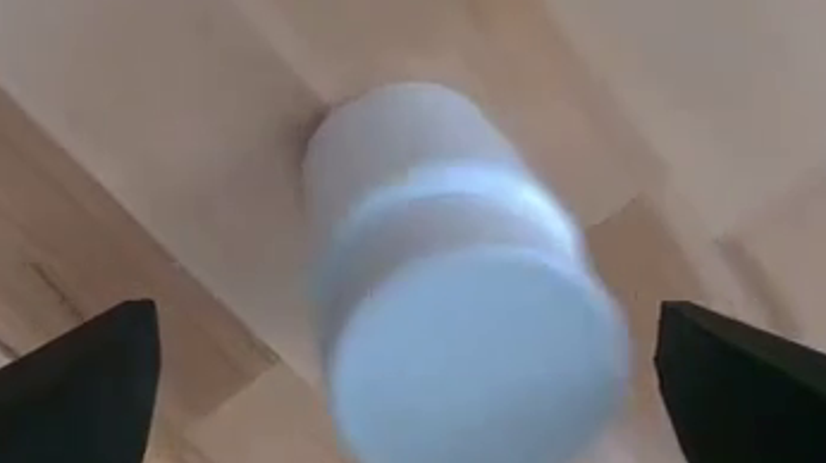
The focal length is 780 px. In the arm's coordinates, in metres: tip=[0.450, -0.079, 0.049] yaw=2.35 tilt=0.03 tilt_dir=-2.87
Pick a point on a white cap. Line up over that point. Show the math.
White cap: pixel (466, 313)
Where the gripper would land: (417, 330)
Error right in the image ≈ 0.003 m
Error up in the image ≈ 0.011 m
Image right, in the arm's axes = (cos(yaw), sin(yaw)) = (cos(2.35), sin(2.35)) = (-0.703, 0.711)
Image up, in the arm's axes = (-sin(yaw), cos(yaw)) = (-0.711, -0.703)
Move = error right · image right + error up · image up = 0.003 · (-0.703, 0.711) + 0.011 · (-0.711, -0.703) = (-0.010, -0.006) m
New position = tip + move = (0.450, -0.079) + (-0.010, -0.006) = (0.440, -0.085) m
Length of the move = √((-0.010)² + (-0.006)²) = 0.012 m
Lined up to begin with (within 0.02 m)? 0.012 < 0.02, so yes
